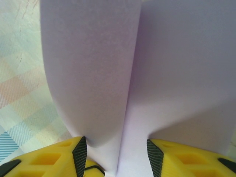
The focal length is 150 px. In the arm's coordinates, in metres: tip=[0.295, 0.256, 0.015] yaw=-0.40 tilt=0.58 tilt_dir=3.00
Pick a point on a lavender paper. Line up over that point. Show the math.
Lavender paper: at (92, 74)
Going straight down, the gripper lands at: (125, 133)
Gap right in the picture ~ -0.019 m
Gap up in the picture ~ 0.043 m
Picture right, in the arm's axes = (cos(yaw), sin(yaw)) = (cos(-0.40), sin(-0.40)) = (0.921, -0.389)
Picture up, in the arm's axes = (-sin(yaw), cos(yaw)) = (0.389, 0.921)
Move = gap right * picture right + gap up * picture up = -0.019 * (0.921, -0.389) + 0.043 * (0.389, 0.921) = (-0.001, 0.047) m
New position = tip + move = (0.295, 0.256) + (-0.001, 0.047) = (0.294, 0.303) m
Length of the move = sqrt((-0.001)**2 + 0.047**2) = 0.047 m
Lined up before moving (within 0.02 m)? 0.047 >= 0.02, so no
